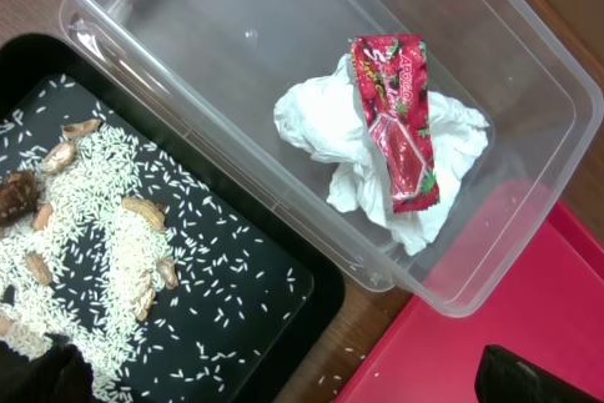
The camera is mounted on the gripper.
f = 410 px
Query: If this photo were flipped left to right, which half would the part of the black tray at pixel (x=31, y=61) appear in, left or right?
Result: right
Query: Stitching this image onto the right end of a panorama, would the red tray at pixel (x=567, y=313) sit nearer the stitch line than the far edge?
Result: no
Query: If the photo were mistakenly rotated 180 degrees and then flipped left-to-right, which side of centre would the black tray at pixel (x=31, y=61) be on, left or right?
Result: left
